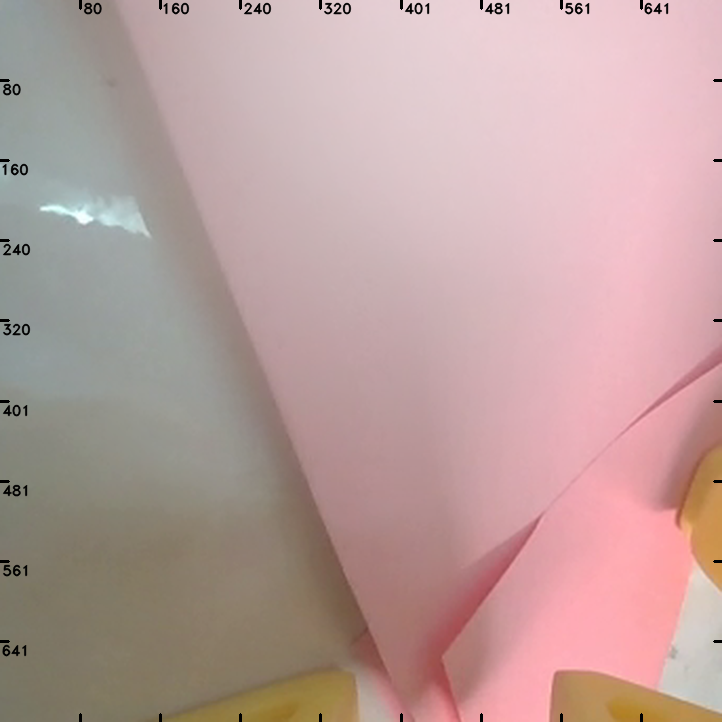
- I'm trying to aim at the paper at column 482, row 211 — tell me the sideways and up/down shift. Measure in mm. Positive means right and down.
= (+3, -53)
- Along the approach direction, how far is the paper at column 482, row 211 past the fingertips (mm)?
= 15
